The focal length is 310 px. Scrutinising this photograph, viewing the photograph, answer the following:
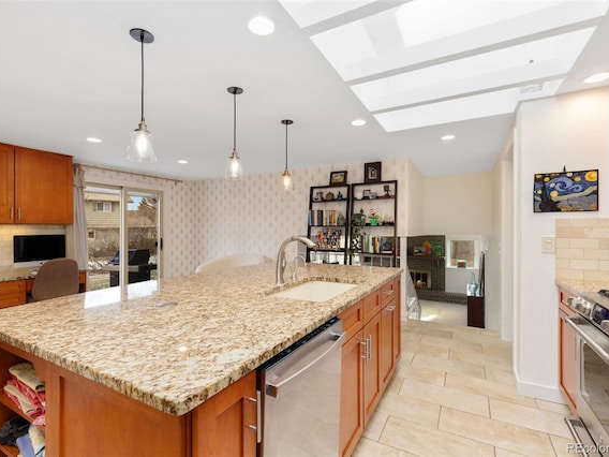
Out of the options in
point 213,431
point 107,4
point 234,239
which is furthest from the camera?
point 234,239

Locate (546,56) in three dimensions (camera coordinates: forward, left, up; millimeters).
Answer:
(2247, -1693, 1209)

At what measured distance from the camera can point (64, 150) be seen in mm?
3883

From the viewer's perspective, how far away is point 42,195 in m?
3.88

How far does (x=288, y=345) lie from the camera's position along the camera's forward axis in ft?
3.37

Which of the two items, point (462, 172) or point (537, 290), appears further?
point (462, 172)

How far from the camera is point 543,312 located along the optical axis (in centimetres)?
244

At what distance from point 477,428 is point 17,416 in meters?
2.54

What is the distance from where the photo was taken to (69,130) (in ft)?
10.2

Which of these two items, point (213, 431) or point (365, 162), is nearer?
point (213, 431)

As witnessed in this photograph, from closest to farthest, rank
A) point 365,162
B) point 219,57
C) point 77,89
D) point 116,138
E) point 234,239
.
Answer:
point 219,57
point 77,89
point 116,138
point 365,162
point 234,239

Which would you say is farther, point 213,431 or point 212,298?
point 212,298

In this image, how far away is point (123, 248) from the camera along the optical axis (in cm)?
514

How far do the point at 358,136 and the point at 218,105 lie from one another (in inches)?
63.8

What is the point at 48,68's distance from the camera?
1935 mm

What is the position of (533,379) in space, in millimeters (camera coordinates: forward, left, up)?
(2451, -1751, -1156)

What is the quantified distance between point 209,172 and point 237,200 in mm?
787

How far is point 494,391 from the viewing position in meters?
2.51

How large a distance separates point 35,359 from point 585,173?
3310mm

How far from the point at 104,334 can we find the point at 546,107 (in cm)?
314

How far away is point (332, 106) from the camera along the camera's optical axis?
8.60 ft

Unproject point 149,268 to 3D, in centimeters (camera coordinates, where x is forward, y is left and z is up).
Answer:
(570, 292, -75)

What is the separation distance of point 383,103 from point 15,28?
2439 millimetres
